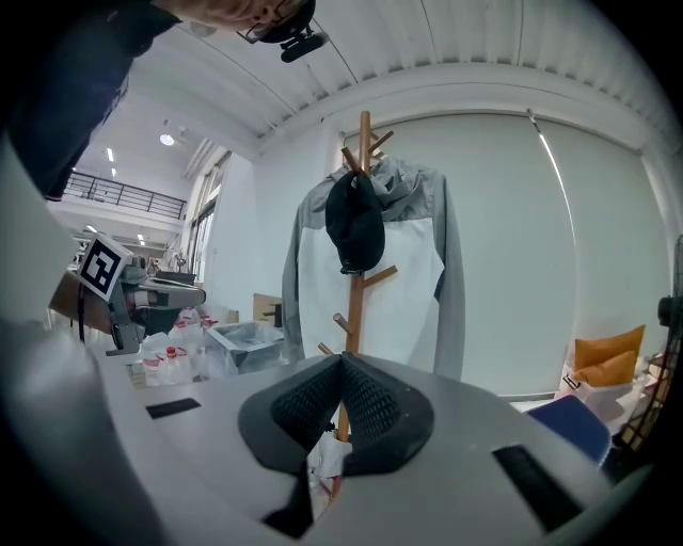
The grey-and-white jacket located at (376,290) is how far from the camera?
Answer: The photo places the grey-and-white jacket located at (376,290) at a depth of 1.2 ft.
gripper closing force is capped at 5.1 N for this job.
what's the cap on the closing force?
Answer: the closing force is capped at 5.1 N.
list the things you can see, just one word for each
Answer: rack, jacket, cap, gripper, person, cushions, bottles, ceiling, railing
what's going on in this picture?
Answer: a gripper is pointed at a wooden coat rack with clothing hanging on it in a bright white room, with a person leaning in at the top left.
